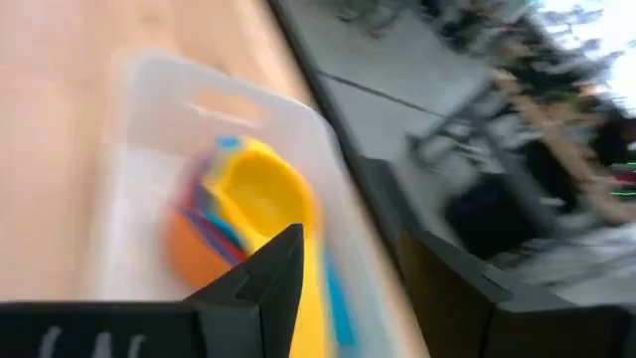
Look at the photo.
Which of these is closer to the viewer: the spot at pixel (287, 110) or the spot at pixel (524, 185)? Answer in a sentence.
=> The spot at pixel (287, 110) is closer to the camera.
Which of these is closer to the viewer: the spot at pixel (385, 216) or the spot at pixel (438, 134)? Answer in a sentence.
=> The spot at pixel (385, 216) is closer to the camera.
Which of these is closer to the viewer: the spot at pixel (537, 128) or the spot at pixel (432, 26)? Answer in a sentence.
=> The spot at pixel (537, 128) is closer to the camera.
